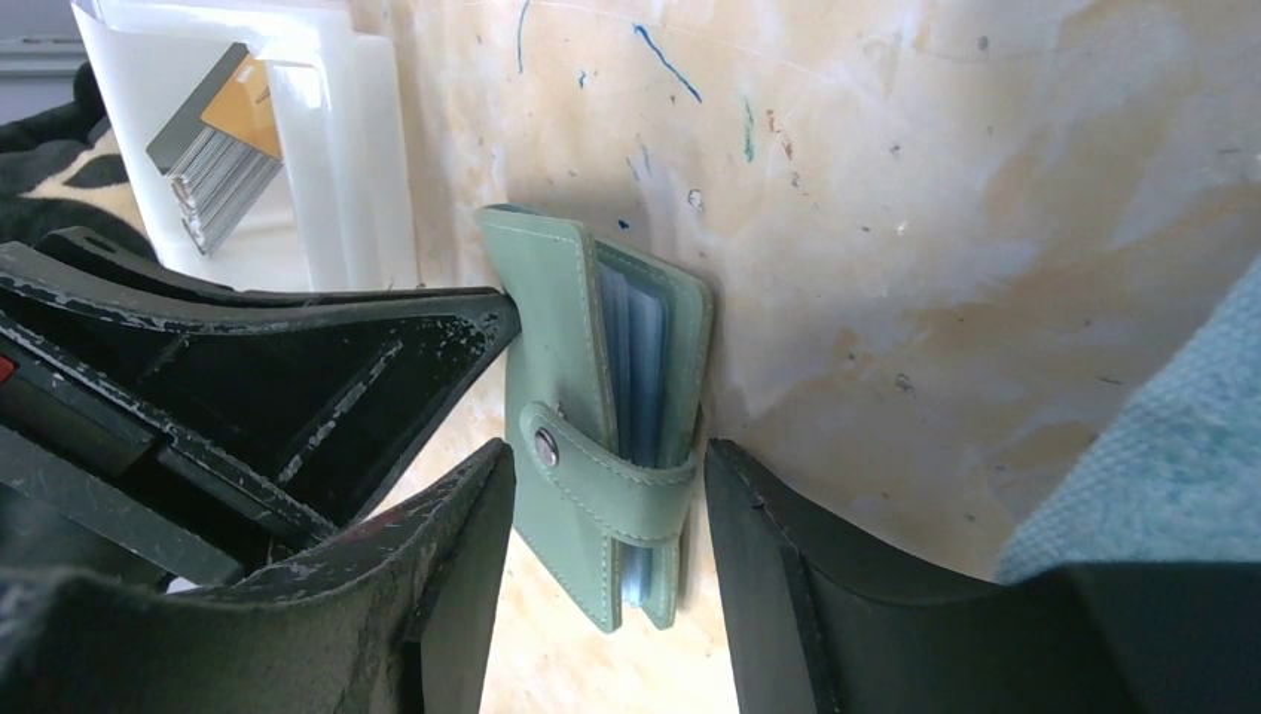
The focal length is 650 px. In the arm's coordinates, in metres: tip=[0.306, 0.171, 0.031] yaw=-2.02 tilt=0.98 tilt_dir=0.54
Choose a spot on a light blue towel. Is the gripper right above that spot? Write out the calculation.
Light blue towel: pixel (1157, 497)
Going straight down, the gripper lands at: (614, 449)
Error right in the image ≈ 0.094 m
Error up in the image ≈ 0.038 m (measured parallel to the ground, though from here the point appears below the landing spot)
Image right, in the arm's axes = (cos(yaw), sin(yaw)) = (cos(-2.02), sin(-2.02)) = (-0.434, -0.901)
Image up, in the arm's axes = (-sin(yaw), cos(yaw)) = (0.901, -0.434)
Move = error right × image right + error up × image up = 0.094 × (-0.434, -0.901) + 0.038 × (0.901, -0.434) = (-0.007, -0.101) m
Target = tip + move = (0.306, 0.171) + (-0.007, -0.101) = (0.299, 0.070) m
Length of the move = √((-0.007)² + (-0.101)²) = 0.101 m
Lined up (within 0.02 m)? 0.101 ≥ 0.02, so no
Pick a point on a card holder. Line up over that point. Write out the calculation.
Card holder: pixel (601, 505)
Going straight down, the gripper lands at: (614, 449)
Error right in the image ≈ -0.002 m
Error up in the image ≈ -0.015 m
Image right, in the arm's axes = (cos(yaw), sin(yaw)) = (cos(-2.02), sin(-2.02)) = (-0.434, -0.901)
Image up, in the arm's axes = (-sin(yaw), cos(yaw)) = (0.901, -0.434)
Move = error right × image right + error up × image up = -0.002 × (-0.434, -0.901) + (-0.015) × (0.901, -0.434) = (-0.013, 0.008) m
Target = tip + move = (0.306, 0.171) + (-0.013, 0.008) = (0.293, 0.179) m
Length of the move = √((-0.013)² + 0.008²) = 0.015 m
Already lined up (within 0.02 m)? 0.015 < 0.02, so yes
